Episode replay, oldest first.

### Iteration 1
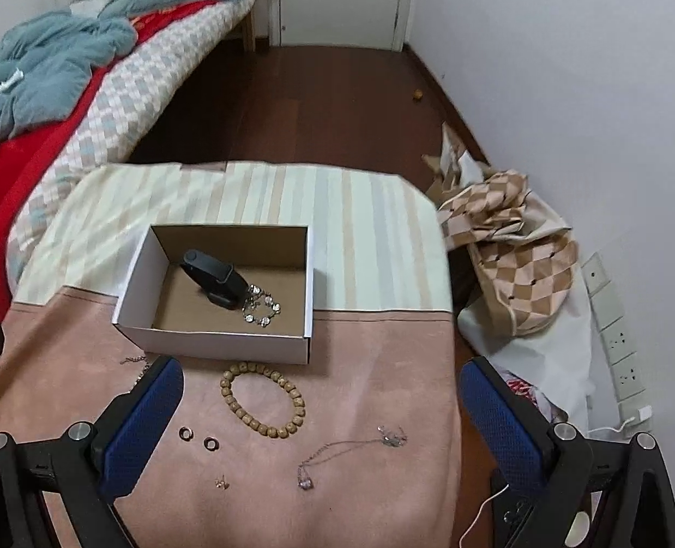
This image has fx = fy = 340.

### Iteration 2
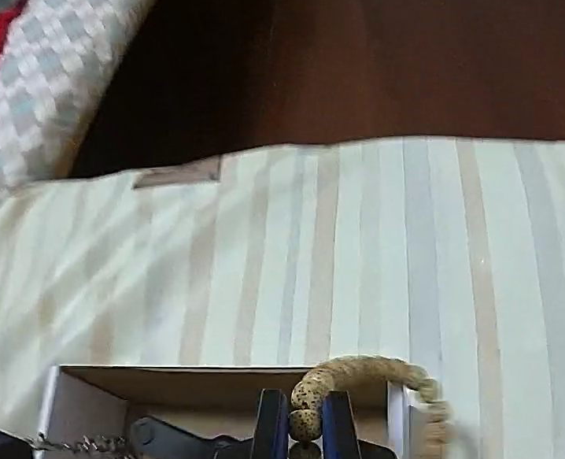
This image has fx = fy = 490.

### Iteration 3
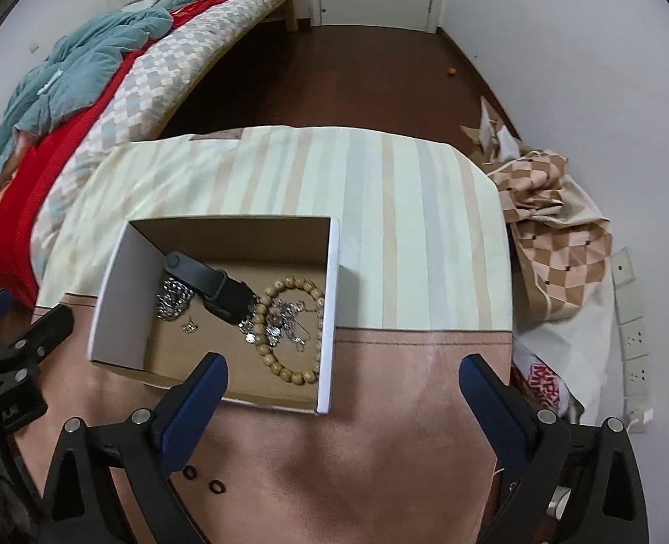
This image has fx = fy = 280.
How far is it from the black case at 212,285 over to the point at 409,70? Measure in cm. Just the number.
151.3
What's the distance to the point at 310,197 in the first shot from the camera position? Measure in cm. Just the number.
44.6
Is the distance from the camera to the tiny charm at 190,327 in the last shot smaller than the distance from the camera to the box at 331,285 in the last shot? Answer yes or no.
No
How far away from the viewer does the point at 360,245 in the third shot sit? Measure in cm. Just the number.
25.0
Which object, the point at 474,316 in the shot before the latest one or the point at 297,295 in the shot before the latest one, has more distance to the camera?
point at 297,295 in the shot before the latest one
